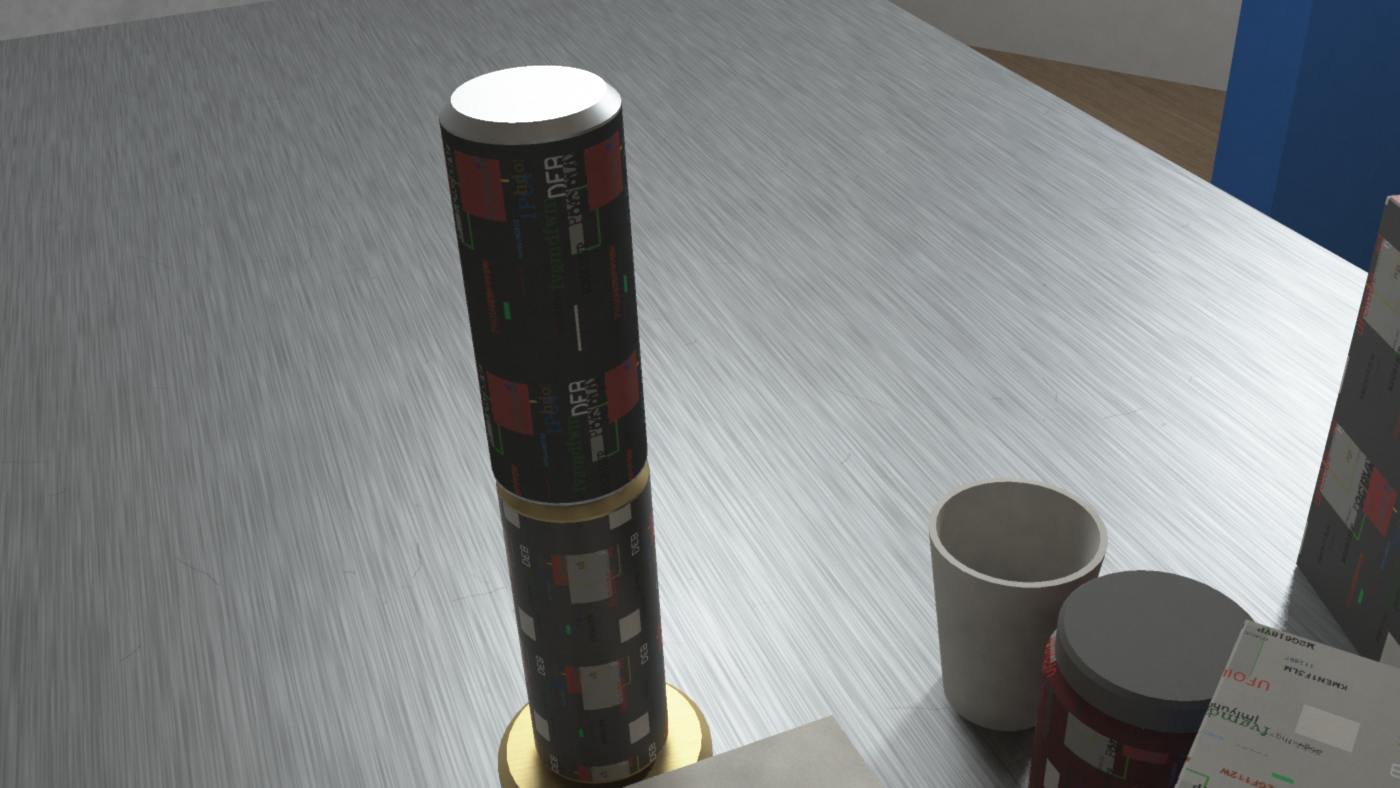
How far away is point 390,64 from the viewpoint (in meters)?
1.33

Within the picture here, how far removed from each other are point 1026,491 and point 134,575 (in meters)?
0.44

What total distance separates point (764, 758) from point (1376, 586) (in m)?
0.29

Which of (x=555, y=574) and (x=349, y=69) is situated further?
(x=349, y=69)

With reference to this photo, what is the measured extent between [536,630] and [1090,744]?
0.651 ft

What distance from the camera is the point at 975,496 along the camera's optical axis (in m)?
0.59

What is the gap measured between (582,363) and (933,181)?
0.69 metres

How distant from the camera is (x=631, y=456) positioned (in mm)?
455

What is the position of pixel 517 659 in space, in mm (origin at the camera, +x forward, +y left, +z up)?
(640, 84, -122)

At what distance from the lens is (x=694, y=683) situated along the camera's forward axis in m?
0.62

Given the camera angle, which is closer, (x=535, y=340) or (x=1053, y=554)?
(x=535, y=340)

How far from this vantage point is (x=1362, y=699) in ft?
1.07

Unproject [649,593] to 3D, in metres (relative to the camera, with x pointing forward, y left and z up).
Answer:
(0.495, 0.018, -0.071)

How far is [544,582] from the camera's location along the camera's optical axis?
475 millimetres

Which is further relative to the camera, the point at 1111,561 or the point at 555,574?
the point at 1111,561

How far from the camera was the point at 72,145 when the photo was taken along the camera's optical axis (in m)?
1.19

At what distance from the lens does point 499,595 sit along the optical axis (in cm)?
67.8
